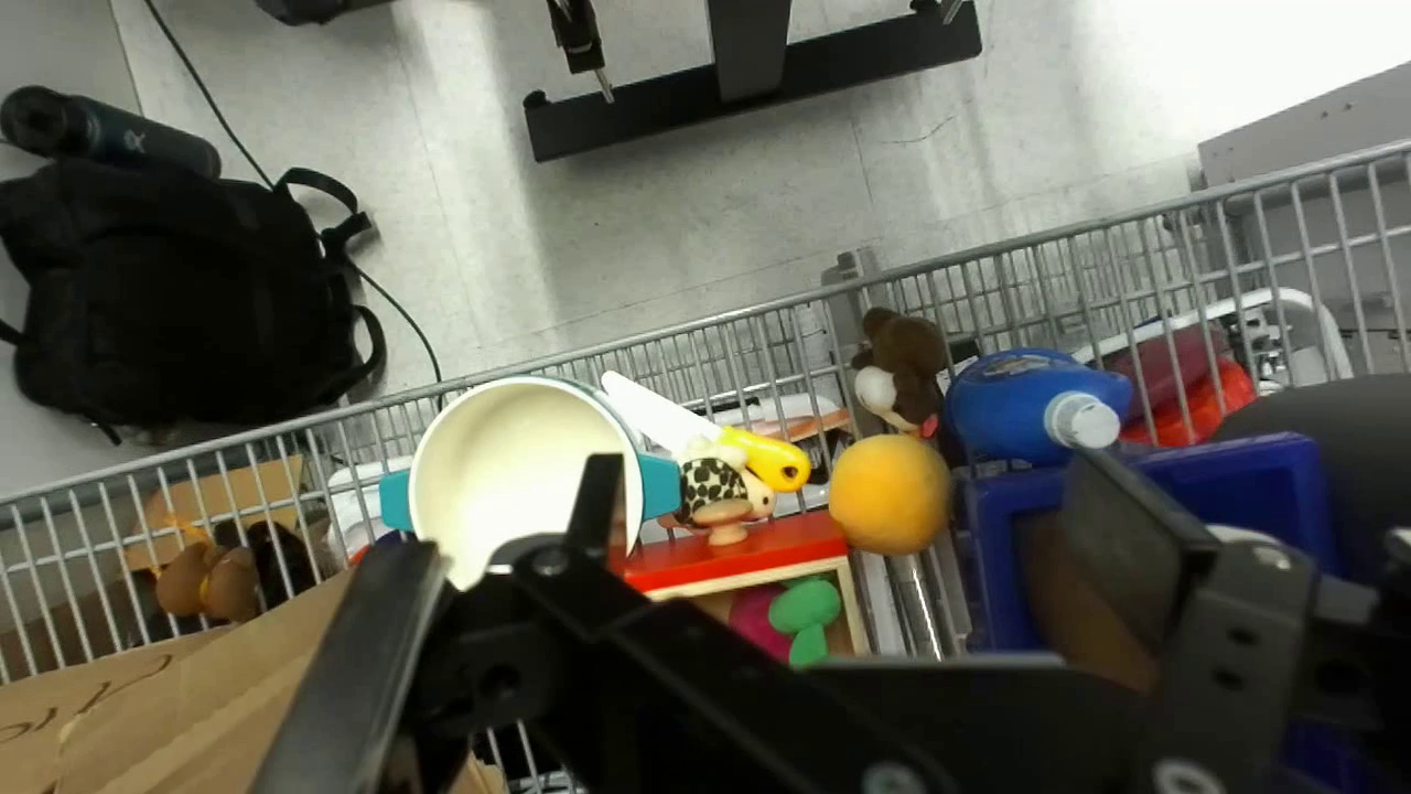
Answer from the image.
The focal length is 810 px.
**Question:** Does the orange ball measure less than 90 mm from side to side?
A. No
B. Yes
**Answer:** B.

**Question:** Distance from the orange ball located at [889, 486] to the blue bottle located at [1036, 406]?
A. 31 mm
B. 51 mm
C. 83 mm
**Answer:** C.

